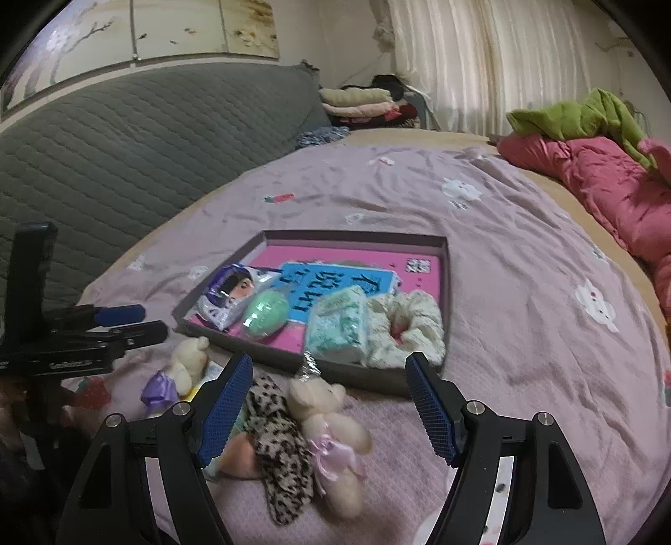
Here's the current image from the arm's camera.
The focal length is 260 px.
Operator: Which one is closer to the lens, the leopard-print plush located at column 281, row 445 or the surface at column 430, row 99, in this image?
Robot: the leopard-print plush located at column 281, row 445
Operator: Depth order question: does the surface at column 464, row 124 come after the surface at column 305, row 194 going away from the camera? Write 1 for yes and 0 for no.
Robot: 1
Operator: Verify: the surface at column 309, row 320 has smaller depth from the camera than the surface at column 262, row 120. Write 1 for yes and 0 for no.
Robot: 1
Operator: Which sits in front relative to the camera, the surface at column 242, row 253 or the surface at column 277, row 125?
Robot: the surface at column 242, row 253
Operator: Checking: how far is the leopard-print plush located at column 281, row 445 from the surface at column 464, row 124 (metres)?
Robot: about 2.892 m
Operator: How much is the distance from the surface at column 430, row 99 to the surface at column 309, row 320 (metres)?
Robot: about 2.747 m
